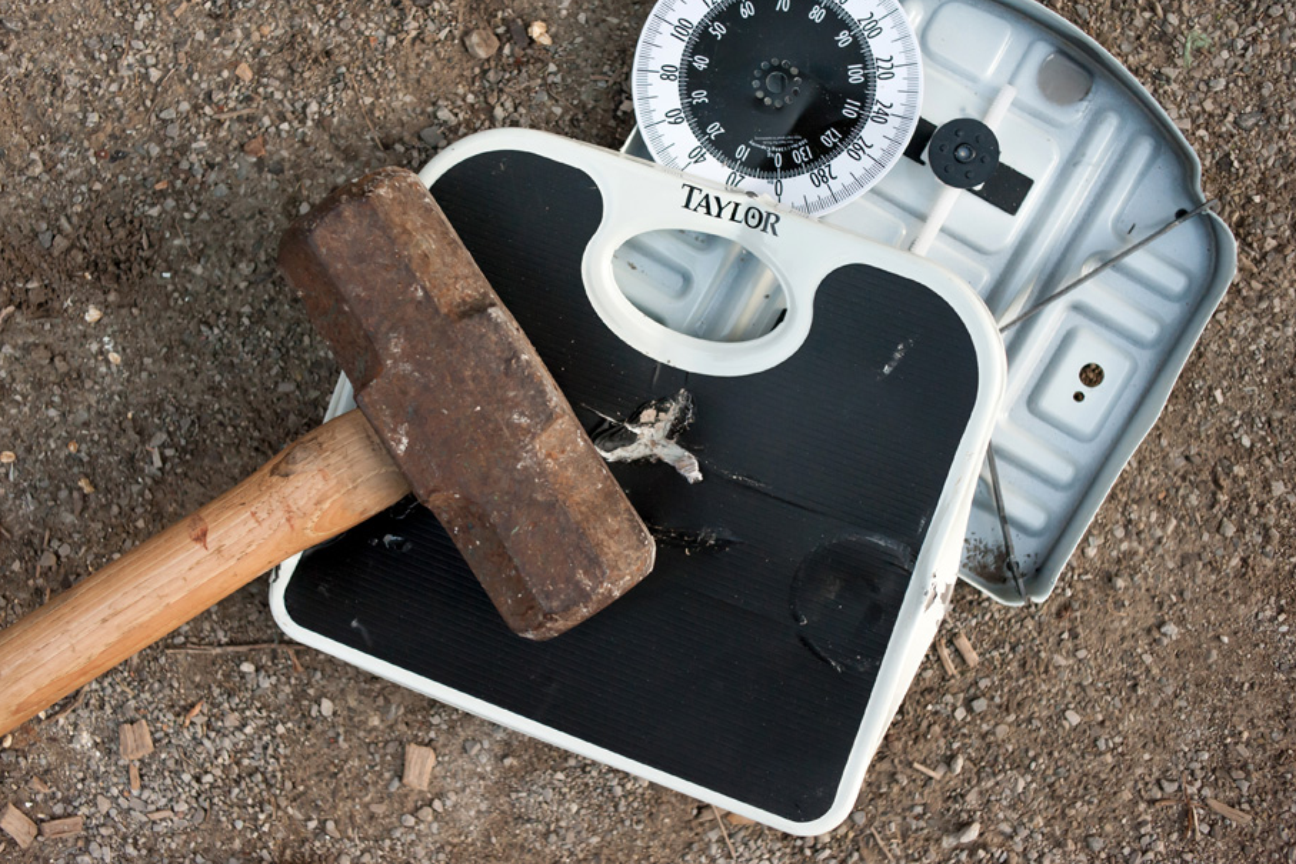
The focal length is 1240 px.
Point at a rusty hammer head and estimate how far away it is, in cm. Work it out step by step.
Location: (465, 404)
Opposite edges: (332, 194), (593, 610)
Span in pixels = sqrt((593 - 332)^2 + (610 - 194)^2) = 491 px
True span ≈ 16.3 cm
Distance from the camera = focal length * true span / span in pixels = 1240 * 16.3 / 491 = 41.2 cm
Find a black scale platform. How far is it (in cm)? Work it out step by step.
Location: (725, 540)
Opposite edges: (302, 626), (959, 437)
Span in pixels = sqrt((959 - 302)^2 + (626 - 437)^2) = 684 px
True span ≈ 25.8 cm
Distance from the camera = focal length * true span / span in pixels = 1240 * 25.8 / 684 = 46.8 cm
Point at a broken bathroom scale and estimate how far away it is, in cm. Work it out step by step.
Location: (806, 362)
Opposite edges: (527, 733), (1063, 26)
Span in pixels = sqrt((1063 - 527)^2 + (733 - 26)^2) = 887 px
True span ≈ 34.3 cm
Distance from the camera = focal length * true span / span in pixels = 1240 * 34.3 / 887 = 48.0 cm
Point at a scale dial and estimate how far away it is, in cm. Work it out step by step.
Location: (778, 74)
Opposite edges: (637, 43), (918, 103)
Span in pixels = sqrt((918 - 637)^2 + (103 - 43)^2) = 287 px
True span ≈ 11.4 cm
Distance from the camera = focal length * true span / span in pixels = 1240 * 11.4 / 287 = 49.3 cm
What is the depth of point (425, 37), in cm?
53.9
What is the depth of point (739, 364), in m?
0.46
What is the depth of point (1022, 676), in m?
0.56
